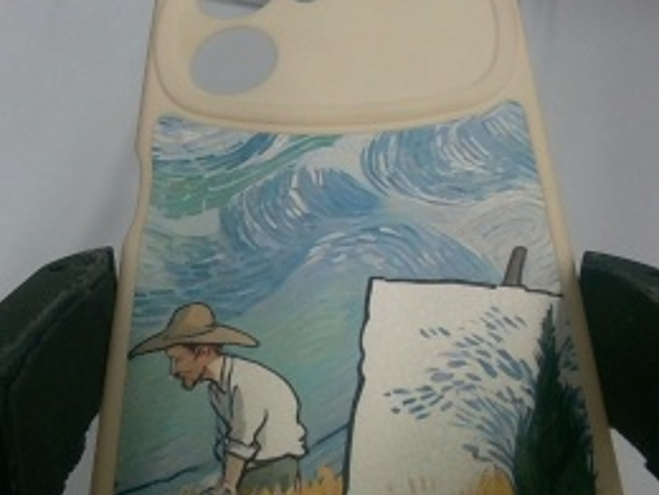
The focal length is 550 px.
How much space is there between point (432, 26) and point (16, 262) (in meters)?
0.199

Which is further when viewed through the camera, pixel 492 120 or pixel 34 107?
pixel 34 107

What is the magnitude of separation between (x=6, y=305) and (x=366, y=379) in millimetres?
50

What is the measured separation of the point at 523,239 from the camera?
0.291ft

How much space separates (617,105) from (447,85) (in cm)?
23.4

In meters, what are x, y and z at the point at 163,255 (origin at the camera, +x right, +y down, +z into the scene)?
(-0.026, 0.001, 0.085)

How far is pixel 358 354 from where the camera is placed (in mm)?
79

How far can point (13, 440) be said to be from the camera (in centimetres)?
6.0

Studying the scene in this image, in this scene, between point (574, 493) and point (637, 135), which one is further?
point (637, 135)

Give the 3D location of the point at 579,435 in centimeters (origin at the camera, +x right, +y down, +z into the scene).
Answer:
(3.4, 2.6, 7.7)

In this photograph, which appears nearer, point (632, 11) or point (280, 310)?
point (280, 310)

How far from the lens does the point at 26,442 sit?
62 mm

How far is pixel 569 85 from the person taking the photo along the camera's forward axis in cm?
29.5

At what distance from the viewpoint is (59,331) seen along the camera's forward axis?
2.71 inches

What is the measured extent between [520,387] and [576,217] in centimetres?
20.4

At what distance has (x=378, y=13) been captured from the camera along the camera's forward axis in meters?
0.109

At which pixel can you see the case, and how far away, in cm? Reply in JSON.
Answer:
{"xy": [343, 194], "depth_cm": 9.0}

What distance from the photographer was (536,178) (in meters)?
0.093
